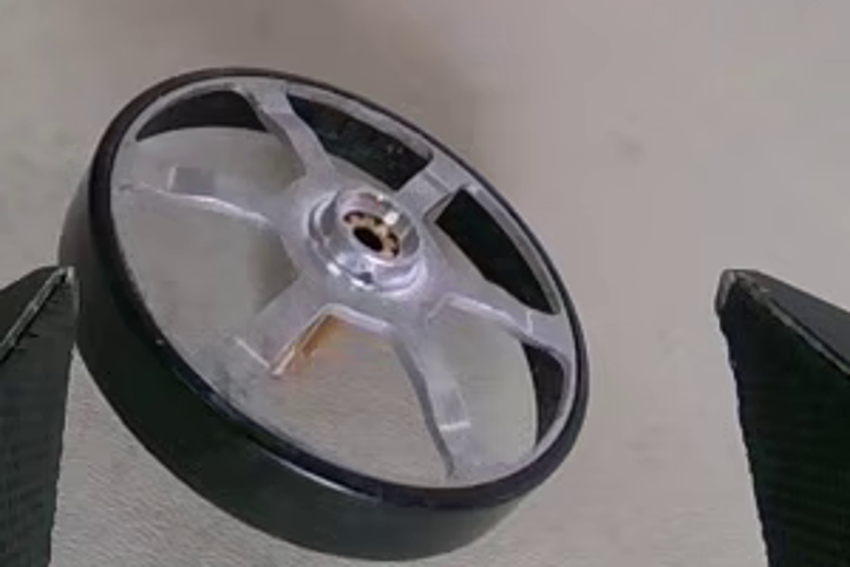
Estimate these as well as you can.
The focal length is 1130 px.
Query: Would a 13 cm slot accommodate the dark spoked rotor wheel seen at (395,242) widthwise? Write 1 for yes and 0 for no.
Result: 1
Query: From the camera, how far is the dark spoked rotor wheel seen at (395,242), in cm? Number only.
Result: 16.6
